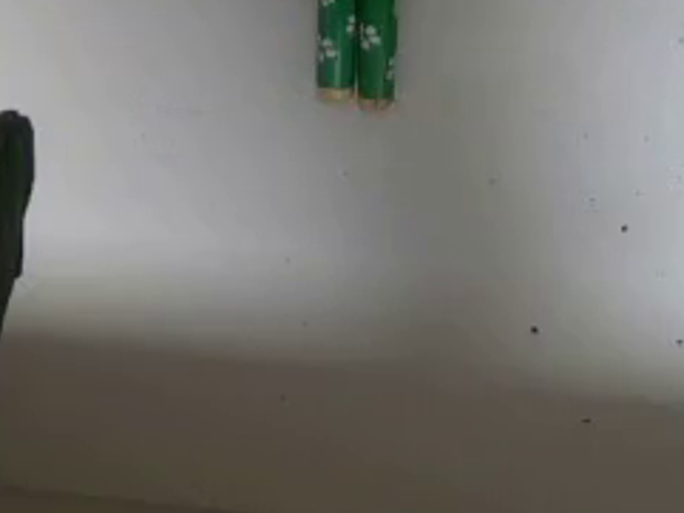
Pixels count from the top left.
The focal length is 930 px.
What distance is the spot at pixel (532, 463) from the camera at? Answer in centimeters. 23.0 cm
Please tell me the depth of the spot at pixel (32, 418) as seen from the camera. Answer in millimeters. 231 mm
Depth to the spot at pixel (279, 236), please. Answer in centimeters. 19.9 cm
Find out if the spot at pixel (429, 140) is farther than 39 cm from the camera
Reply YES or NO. NO
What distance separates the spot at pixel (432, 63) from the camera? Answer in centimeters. 17.6 cm
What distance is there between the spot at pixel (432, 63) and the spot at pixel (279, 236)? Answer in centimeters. 5.0 cm
